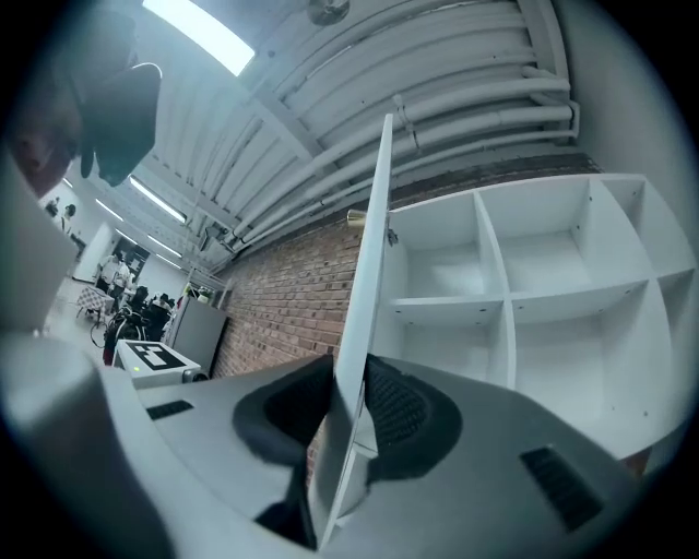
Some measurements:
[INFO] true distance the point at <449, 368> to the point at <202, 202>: 317 cm
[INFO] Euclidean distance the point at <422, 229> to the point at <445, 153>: 66 cm
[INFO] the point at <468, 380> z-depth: 6 cm
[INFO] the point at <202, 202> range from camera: 184 cm
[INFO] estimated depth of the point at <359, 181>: 110 cm
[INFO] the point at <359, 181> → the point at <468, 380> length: 128 cm
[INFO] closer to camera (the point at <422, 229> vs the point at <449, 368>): the point at <449, 368>
